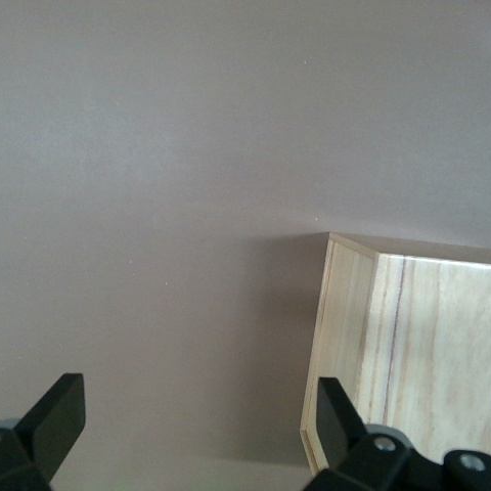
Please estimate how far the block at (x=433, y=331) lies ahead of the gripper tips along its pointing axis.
Close to 26.0 centimetres.
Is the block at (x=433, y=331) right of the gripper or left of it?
From what I can see, right.
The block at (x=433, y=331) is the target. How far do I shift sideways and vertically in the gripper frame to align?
Shift 23.4 centimetres right and 5.0 centimetres down.
